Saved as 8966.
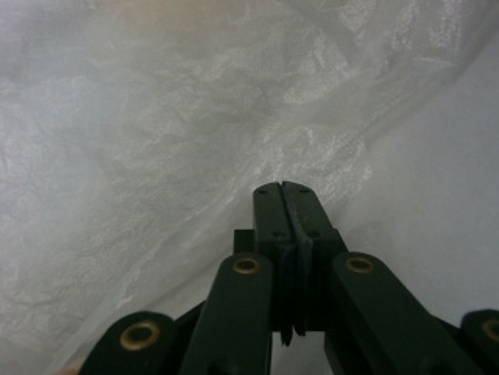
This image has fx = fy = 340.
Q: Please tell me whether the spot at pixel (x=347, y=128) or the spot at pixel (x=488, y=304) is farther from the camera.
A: the spot at pixel (x=347, y=128)
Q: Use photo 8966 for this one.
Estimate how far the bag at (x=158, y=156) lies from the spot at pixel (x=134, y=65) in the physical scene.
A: 5.2 cm
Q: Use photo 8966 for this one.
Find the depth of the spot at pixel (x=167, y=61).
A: 15.4 cm
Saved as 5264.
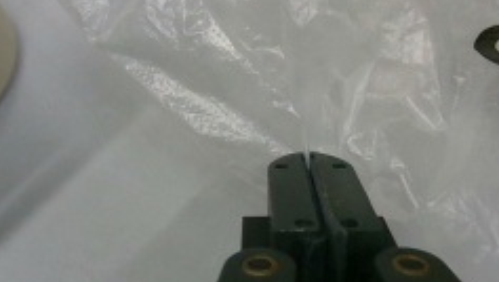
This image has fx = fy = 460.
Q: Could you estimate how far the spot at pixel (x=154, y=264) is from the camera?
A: 12.4 cm
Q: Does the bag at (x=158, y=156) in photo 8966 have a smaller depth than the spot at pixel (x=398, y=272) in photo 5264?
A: no
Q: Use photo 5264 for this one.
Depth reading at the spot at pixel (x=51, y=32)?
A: 15.8 cm
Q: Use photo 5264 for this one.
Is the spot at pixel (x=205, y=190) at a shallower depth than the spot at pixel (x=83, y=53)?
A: yes
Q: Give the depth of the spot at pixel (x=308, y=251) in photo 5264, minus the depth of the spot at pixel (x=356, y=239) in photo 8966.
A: -3.5 cm
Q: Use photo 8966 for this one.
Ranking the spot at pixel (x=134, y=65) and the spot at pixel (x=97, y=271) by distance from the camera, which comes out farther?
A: the spot at pixel (x=134, y=65)
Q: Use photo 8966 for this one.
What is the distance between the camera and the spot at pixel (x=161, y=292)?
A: 10.2 cm
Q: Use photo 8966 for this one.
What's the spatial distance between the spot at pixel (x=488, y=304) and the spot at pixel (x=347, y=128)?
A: 7.2 cm
